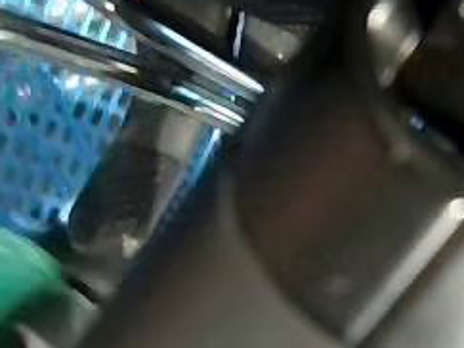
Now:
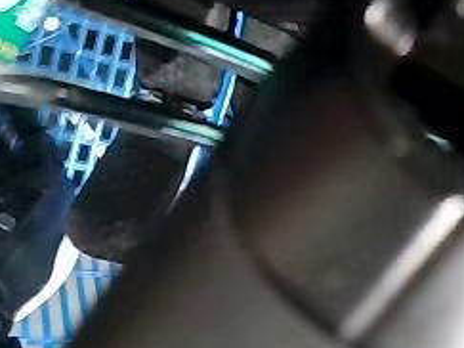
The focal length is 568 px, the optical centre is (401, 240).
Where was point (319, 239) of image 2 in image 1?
moved
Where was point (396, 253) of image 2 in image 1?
moved
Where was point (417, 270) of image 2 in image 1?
moved
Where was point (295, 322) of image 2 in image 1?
moved
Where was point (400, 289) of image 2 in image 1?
moved
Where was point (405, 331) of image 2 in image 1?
moved
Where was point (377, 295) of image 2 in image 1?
moved
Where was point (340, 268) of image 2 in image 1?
moved
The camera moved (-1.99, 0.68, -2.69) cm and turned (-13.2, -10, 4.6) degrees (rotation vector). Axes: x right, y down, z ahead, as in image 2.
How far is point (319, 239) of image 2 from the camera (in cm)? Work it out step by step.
In image 1: it moved, so can't triangulate
Depth by eye ≈ 4.9 cm
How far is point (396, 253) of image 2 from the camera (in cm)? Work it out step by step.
In image 1: it moved, so can't triangulate
Depth by eye ≈ 4.8 cm
